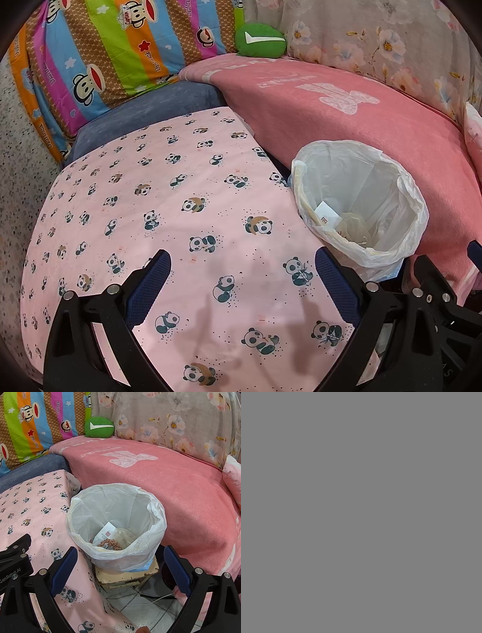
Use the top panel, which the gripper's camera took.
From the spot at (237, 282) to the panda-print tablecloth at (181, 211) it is thirteen centimetres.
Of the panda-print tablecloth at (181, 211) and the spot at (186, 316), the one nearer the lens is the spot at (186, 316).
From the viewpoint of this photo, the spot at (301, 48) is eighty-six centimetres away.
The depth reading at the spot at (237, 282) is nineteen centimetres.
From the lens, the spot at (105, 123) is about sixty-one centimetres away.
